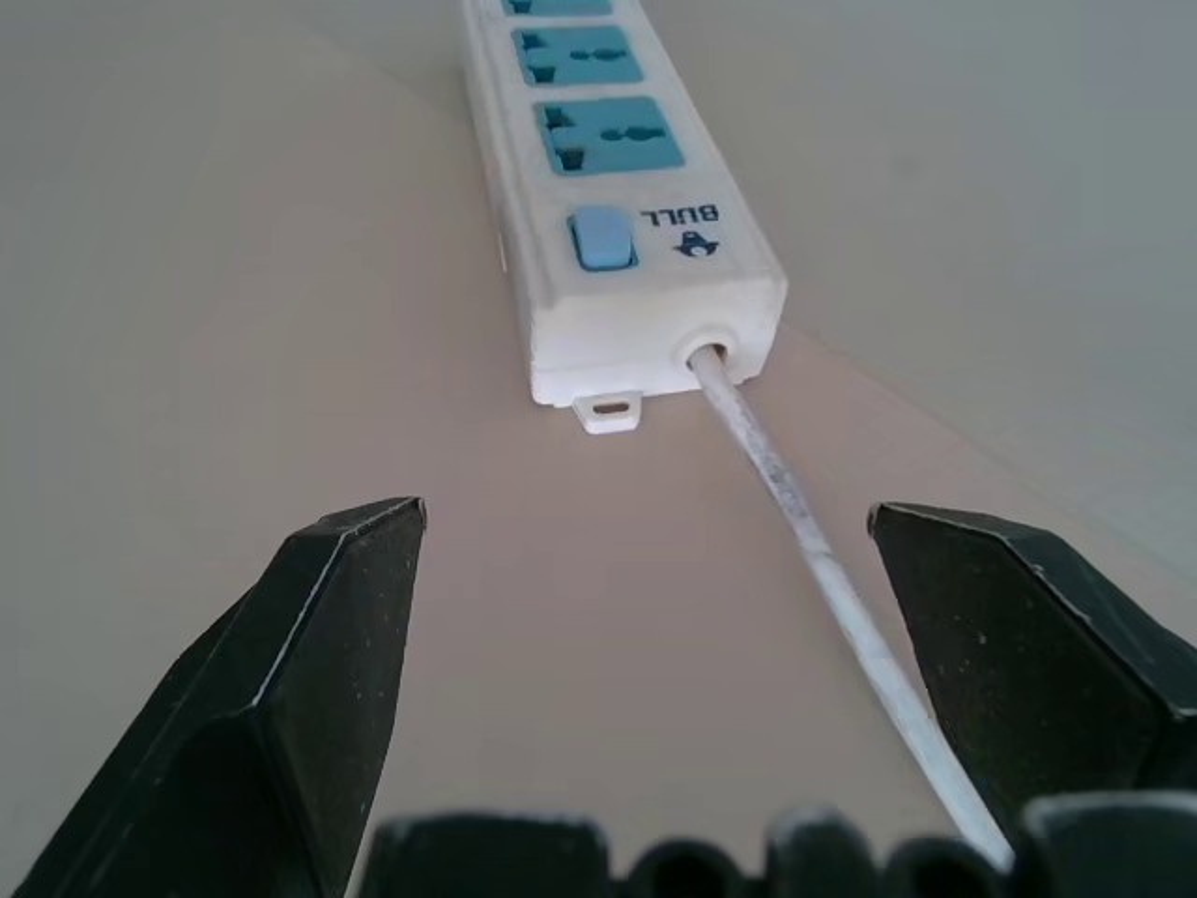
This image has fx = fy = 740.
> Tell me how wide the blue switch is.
1.3 cm
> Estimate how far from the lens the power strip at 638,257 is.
17.0 cm
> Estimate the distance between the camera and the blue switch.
16.8 cm
